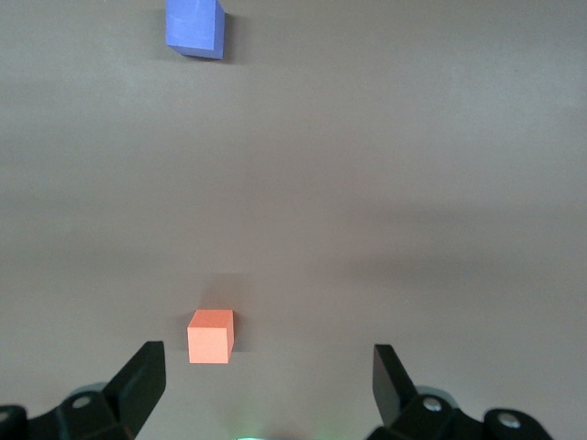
Aim at the blue block seen at column 194, row 20 image vertical direction: up
fingertips to the orange block seen at column 211, row 329 along approach axis: 36.4 centimetres
the blue block seen at column 194, row 20 sideways distance from gripper: 11.0 centimetres to the left
the blue block seen at column 194, row 20 range from camera: 42.9 centimetres
